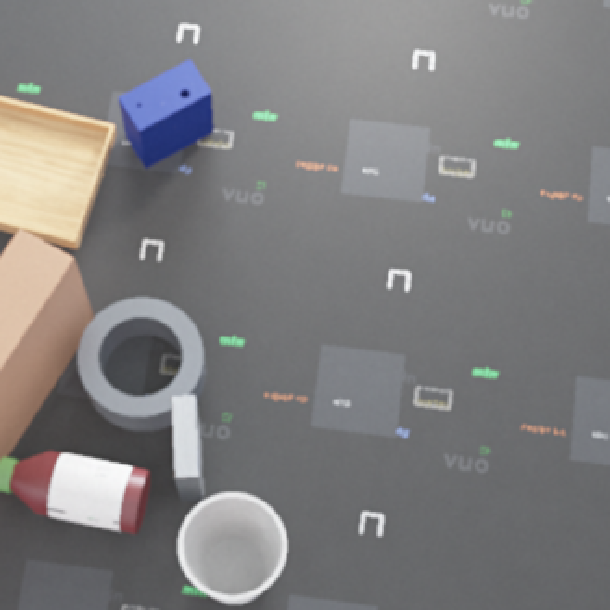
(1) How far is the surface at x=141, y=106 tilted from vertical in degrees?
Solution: 90
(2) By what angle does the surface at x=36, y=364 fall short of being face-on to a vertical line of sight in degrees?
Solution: 90
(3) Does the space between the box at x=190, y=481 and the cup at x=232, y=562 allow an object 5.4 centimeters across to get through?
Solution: No.
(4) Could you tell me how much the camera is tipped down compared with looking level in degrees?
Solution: 69
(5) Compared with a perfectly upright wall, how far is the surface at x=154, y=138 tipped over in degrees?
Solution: 0
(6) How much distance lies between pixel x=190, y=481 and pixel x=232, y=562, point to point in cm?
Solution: 10.0
